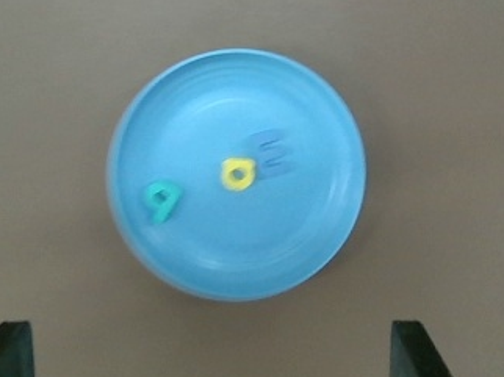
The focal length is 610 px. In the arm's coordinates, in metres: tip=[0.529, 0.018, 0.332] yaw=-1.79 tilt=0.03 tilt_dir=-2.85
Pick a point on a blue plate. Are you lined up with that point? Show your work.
Blue plate: at (238, 157)
Where the gripper would land: (233, 137)
Error right in the image ≈ 0.004 m
Error up in the image ≈ -0.017 m
Image right, in the arm's axes = (cos(yaw), sin(yaw)) = (cos(-1.79), sin(-1.79)) = (-0.217, -0.976)
Image up, in the arm's axes = (-sin(yaw), cos(yaw)) = (0.976, -0.217)
Move = error right × image right + error up × image up = 0.004 × (-0.217, -0.976) + (-0.017) × (0.976, -0.217) = (-0.017, 0.000) m
Target = tip + move = (0.529, 0.018) + (-0.017, 0.000) = (0.512, 0.018) m
Length of the move = √((-0.017)² + 0.000²) = 0.017 m
Lined up (within 0.02 m)? 0.017 < 0.02, so yes
